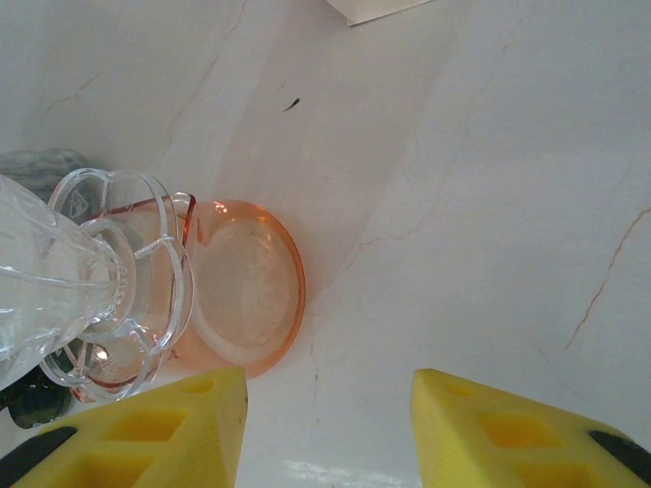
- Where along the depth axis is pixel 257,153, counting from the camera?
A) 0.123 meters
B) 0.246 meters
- B)
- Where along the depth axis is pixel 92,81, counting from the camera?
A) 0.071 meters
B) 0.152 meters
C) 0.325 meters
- C)
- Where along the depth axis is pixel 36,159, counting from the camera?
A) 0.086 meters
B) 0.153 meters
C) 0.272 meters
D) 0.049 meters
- C)
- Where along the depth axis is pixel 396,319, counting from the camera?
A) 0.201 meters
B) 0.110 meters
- A)
